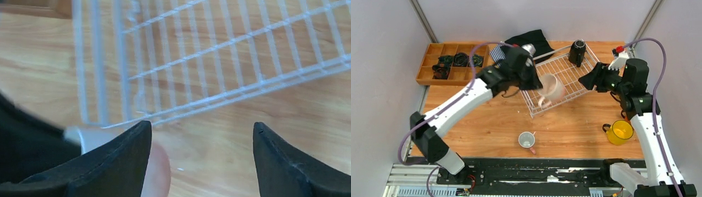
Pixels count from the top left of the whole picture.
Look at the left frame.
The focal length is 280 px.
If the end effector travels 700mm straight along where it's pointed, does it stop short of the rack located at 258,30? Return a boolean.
false

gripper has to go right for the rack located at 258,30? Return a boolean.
true

